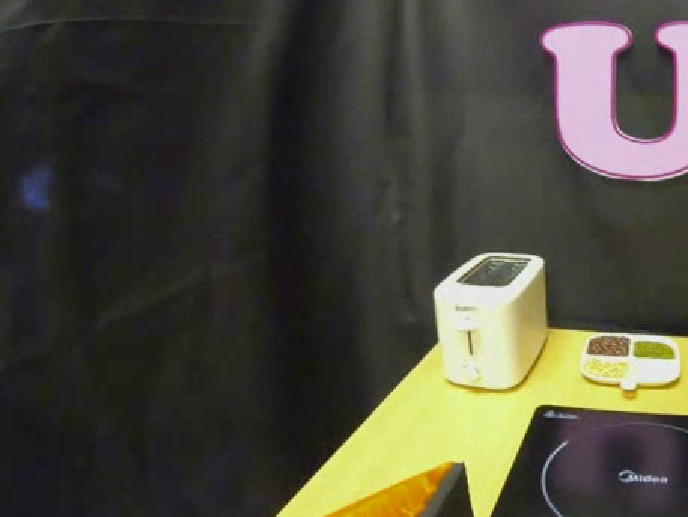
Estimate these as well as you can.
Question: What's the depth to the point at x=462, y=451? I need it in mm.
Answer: approx. 511 mm

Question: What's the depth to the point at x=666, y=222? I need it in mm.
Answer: approx. 624 mm

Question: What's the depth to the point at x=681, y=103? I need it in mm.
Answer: approx. 557 mm

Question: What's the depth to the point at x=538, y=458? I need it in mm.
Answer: approx. 416 mm

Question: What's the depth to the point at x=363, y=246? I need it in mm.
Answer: approx. 914 mm

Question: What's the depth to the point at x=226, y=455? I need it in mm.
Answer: approx. 699 mm

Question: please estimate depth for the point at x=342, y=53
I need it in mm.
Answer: approx. 810 mm

